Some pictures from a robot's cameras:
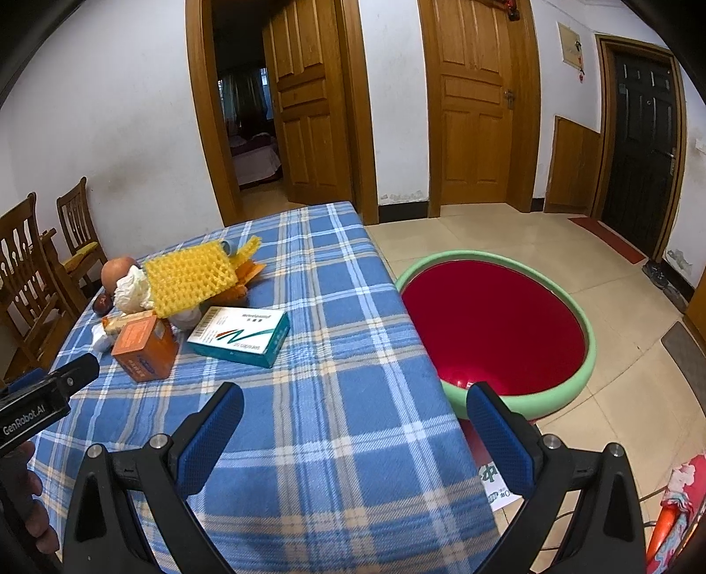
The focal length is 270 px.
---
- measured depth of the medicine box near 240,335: 0.214 m
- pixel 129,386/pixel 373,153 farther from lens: Pixel 373,153
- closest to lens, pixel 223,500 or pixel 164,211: Pixel 223,500
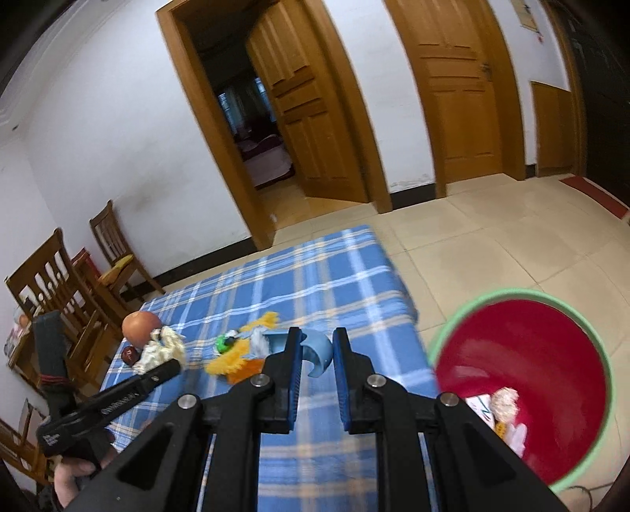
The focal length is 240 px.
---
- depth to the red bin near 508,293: 0.221 m
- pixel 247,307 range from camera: 0.338 m
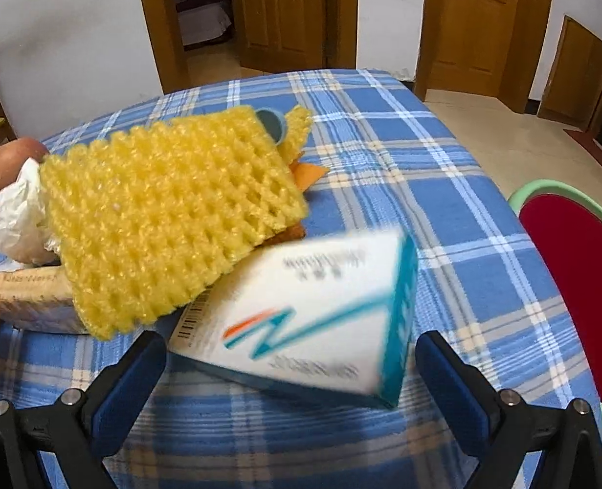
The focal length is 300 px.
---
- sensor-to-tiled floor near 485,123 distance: 1.401 m
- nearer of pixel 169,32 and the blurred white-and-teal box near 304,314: The blurred white-and-teal box near 304,314
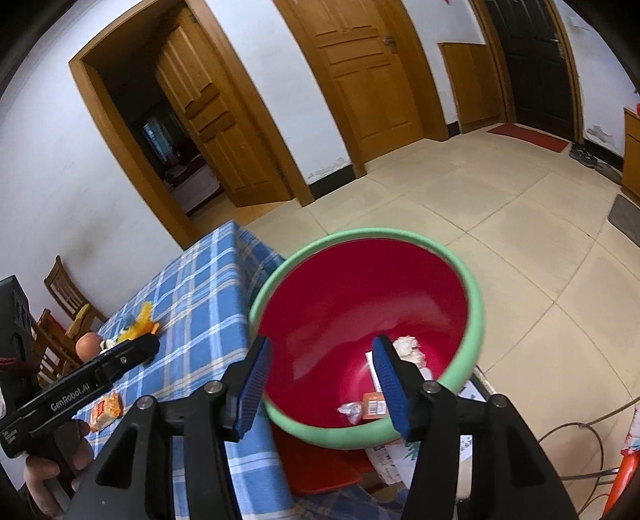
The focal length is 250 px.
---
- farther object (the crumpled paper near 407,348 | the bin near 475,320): The crumpled paper
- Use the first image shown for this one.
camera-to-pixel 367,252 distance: 0.326 m
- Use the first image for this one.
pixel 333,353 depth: 0.215 m
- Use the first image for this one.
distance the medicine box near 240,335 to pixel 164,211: 1.713 m
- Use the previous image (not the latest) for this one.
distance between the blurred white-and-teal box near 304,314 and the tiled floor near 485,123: 1.843 m
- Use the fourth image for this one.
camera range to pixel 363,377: 0.412 m
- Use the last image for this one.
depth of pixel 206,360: 0.226 m
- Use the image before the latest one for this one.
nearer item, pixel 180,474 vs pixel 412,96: Pixel 180,474
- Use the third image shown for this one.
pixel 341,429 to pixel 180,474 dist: 0.068 m
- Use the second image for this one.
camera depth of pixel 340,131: 1.494 m
